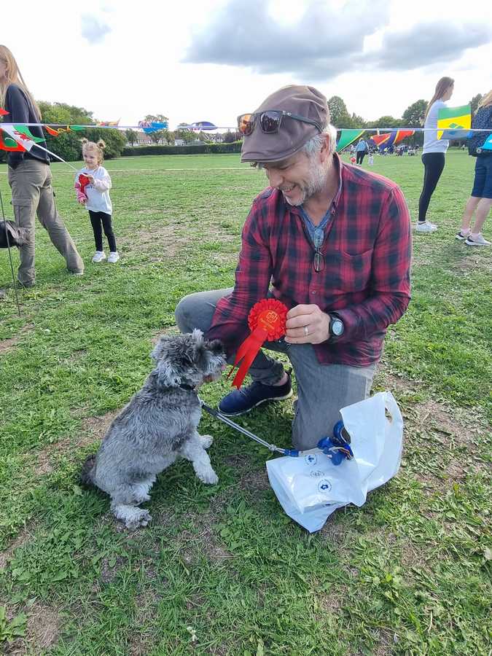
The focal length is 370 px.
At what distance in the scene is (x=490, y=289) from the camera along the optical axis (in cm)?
549

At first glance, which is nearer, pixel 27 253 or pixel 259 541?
pixel 259 541

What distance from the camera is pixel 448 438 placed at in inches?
124

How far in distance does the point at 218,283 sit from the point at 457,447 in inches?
159

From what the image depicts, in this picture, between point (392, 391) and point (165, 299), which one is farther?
point (165, 299)

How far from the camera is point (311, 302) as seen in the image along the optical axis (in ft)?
9.16

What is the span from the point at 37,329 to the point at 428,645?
501cm

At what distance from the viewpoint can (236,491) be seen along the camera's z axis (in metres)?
2.79

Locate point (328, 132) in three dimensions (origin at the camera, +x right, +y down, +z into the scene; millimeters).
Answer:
(497, -1182, 2250)

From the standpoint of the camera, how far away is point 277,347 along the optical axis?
3.30 metres

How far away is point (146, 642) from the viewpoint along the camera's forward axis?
2.00 meters

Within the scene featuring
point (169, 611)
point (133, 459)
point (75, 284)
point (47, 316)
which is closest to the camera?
point (169, 611)

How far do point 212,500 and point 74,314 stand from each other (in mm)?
3609

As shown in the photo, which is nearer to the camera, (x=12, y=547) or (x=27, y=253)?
(x=12, y=547)

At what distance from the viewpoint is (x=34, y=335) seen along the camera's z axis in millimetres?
4754

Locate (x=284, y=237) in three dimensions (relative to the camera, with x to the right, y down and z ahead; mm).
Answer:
(287, -668, 2764)

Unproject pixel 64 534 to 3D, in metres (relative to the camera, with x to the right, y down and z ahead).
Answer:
(-1.22, 1.39, 2.51)

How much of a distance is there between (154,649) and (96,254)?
6602 mm

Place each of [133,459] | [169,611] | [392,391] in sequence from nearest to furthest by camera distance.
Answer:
[169,611] → [133,459] → [392,391]

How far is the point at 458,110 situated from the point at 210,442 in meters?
7.37

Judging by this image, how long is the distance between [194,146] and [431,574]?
212 ft

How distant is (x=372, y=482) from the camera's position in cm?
262

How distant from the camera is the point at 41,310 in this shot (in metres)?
5.36
